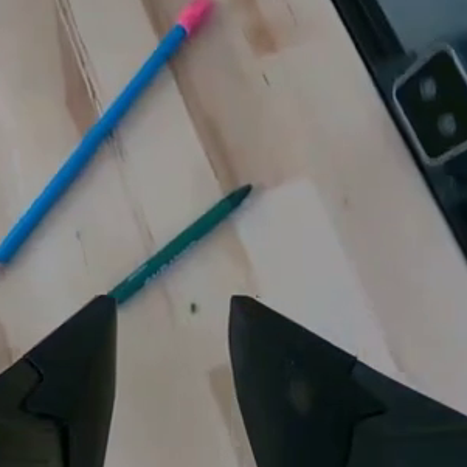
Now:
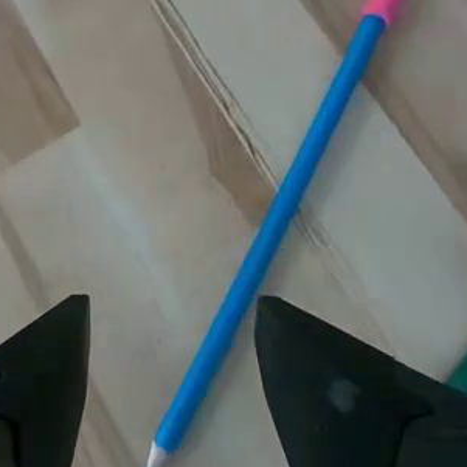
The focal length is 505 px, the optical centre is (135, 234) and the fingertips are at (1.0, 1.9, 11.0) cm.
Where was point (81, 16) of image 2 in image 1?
out of view
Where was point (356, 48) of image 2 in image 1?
[166, 43]
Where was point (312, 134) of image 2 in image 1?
[127, 88]
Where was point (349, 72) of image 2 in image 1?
[159, 56]
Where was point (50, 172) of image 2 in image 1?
out of view
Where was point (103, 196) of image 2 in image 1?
out of view
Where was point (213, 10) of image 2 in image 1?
[90, 3]
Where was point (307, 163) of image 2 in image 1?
[120, 105]
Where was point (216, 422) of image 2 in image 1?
[36, 251]
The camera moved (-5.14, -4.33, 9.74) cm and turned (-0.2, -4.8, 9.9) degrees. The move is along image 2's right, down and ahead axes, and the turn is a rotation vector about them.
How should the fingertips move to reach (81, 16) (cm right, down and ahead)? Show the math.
Match in image 1: out of view, so can't triangulate
Depth: about 19.2 cm
Right of the camera = (x - centre x) * depth / focal length = (81 - 135) * 19.2 / 505 = -2.1 cm
Down from the camera = (y - centre y) * depth / focal length = (16 - 234) * 19.2 / 505 = -8.3 cm
From the fingertips = (right, down, depth) - fingertips = (-2.1, -8.3, 19.2) - (1.0, 1.9, 11.0) = (-3.1, -10.2, 8.2) cm
Between the fingers? no
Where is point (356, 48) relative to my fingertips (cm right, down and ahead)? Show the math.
Match in image 1: (166, 43)
Lens distortion: small
With the camera's turn undone = (166, 43) rotated by (0.2, 4.8, -9.9) degrees = (175, 34)
Parallax in x = 175 - 356 = -181 px
Pixels from centre = 175 - 135 = 40 px
Depth = (focal length * move right - pixels from centre * move ahead) / parallax = (505 * (-5.14) - 40 * 9.74) / (-181) = (-2595.7 - 389.6) / (-181) = -2985.3 / (-181) = 16.5 cm
Right of the camera = (x - centre x) * depth / focal length = (356 - 135) * 16.5 / 505 = 7.2 cm
Down from the camera = (y - centre y) * depth / focal length = (48 - 234) * 16.5 / 505 = -6.1 cm
From the fingertips = (right, down, depth) - fingertips = (7.2, -6.1, 16.5) - (1.0, 1.9, 11.0) = (6.2, -8.0, 5.5) cm
Between the fingers? no
